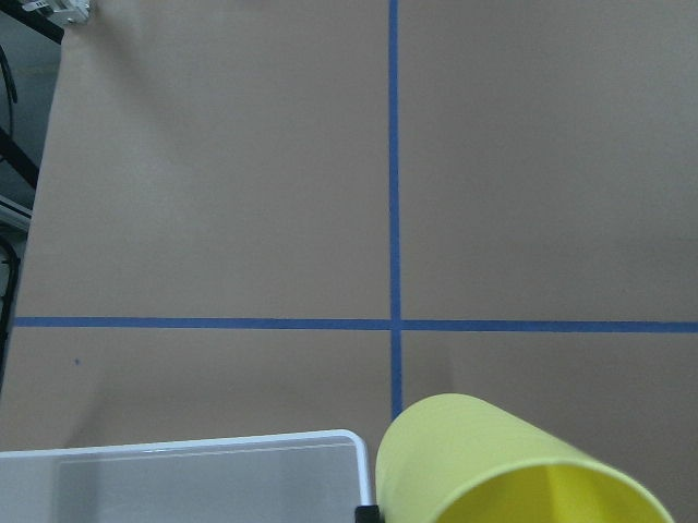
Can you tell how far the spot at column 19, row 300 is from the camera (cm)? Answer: 54.0 centimetres
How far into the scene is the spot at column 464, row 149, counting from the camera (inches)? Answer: 19.7 inches
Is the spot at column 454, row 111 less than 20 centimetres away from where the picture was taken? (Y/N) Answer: N
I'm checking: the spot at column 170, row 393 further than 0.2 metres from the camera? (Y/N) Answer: Y
